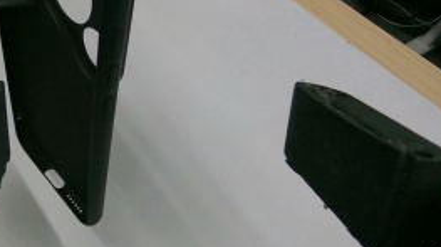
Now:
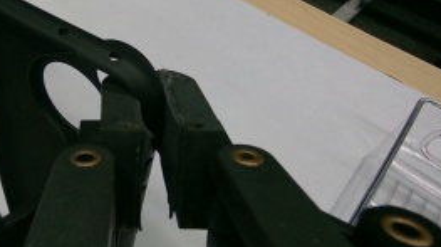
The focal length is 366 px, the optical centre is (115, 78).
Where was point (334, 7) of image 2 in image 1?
[403, 39]
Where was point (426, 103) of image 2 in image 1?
out of view
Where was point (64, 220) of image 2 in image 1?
on the gripper
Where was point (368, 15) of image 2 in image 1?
out of view
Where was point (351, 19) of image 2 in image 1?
[420, 55]
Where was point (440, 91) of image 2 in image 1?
out of view
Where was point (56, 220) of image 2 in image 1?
on the gripper
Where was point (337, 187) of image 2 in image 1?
out of view
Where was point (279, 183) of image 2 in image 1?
on the gripper
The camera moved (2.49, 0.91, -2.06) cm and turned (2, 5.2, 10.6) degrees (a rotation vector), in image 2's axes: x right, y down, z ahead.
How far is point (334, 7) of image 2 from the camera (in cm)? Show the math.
In image 1: (403, 39)
Lens distortion: small
Corrected for the turn = (403, 39) rotated by (-2, -5.2, -10.6) degrees = (342, 8)
Shift in x = 342 - 334 = 8 px, too small to triangulate
Estimated depth: about 157.6 cm
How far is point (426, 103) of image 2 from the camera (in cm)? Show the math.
In image 1: out of view, so can't triangulate
Estimated depth: about 25.2 cm
